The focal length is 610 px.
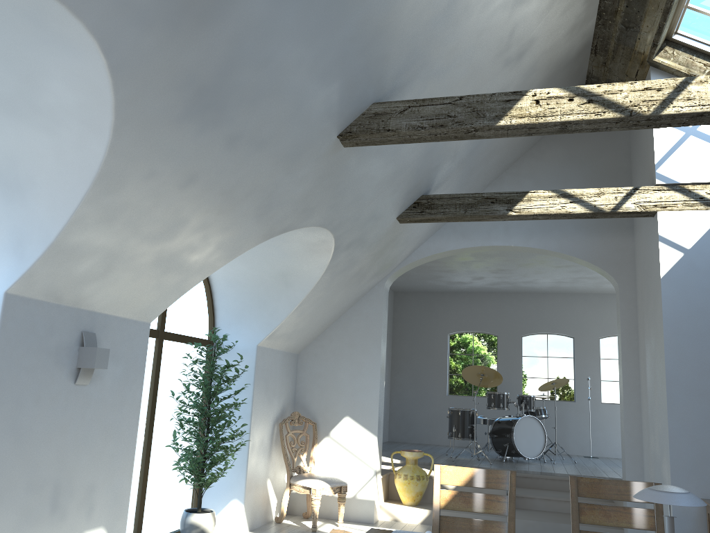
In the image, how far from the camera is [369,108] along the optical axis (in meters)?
4.19

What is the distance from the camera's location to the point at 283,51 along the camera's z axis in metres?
3.23

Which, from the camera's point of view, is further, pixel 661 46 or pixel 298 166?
pixel 661 46

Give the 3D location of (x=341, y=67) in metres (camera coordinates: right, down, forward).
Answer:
(-0.08, -1.18, 3.66)

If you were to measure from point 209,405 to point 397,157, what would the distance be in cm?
267

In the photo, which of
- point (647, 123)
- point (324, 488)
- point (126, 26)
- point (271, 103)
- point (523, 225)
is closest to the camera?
point (126, 26)

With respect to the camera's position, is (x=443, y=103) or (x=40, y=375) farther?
(x=443, y=103)

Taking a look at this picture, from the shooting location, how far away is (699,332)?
5.12 meters

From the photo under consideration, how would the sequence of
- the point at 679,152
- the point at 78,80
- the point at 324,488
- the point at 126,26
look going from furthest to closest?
the point at 324,488
the point at 679,152
the point at 78,80
the point at 126,26

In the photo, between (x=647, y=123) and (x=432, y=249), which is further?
(x=432, y=249)

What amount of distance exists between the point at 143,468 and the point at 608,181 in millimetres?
5560

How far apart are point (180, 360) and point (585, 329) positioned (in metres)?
8.15

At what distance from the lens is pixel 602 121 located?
12.4ft

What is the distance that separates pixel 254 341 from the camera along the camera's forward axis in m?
6.30

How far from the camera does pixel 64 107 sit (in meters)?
2.85

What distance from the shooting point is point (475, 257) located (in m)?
9.09

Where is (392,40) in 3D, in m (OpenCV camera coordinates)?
(0.23, -1.39, 3.79)

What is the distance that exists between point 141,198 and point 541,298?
9658 millimetres

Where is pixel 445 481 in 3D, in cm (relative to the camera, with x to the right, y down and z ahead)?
(52, 124, 355)

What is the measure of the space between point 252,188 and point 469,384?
28.9 ft

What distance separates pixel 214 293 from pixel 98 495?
271 cm

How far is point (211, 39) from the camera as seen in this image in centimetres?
286

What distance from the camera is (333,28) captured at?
335 centimetres
